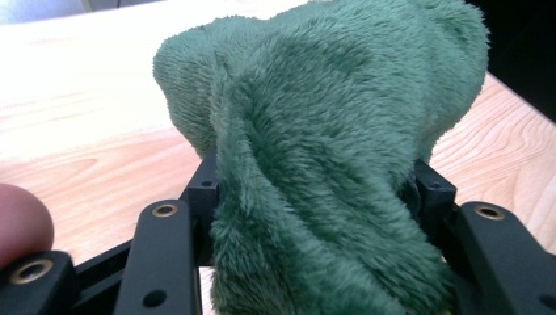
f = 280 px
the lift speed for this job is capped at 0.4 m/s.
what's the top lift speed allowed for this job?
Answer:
the top lift speed is 0.4 m/s.
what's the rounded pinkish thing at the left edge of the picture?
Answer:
looks like a fingertip
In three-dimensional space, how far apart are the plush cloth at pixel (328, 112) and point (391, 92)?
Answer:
1.7 centimeters.
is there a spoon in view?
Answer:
no, there's no spoon in view.
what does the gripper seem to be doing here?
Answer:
holding a fuzzy green cloth
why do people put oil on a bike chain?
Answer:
oil cuts down friction and helps keep the chain from rusting.
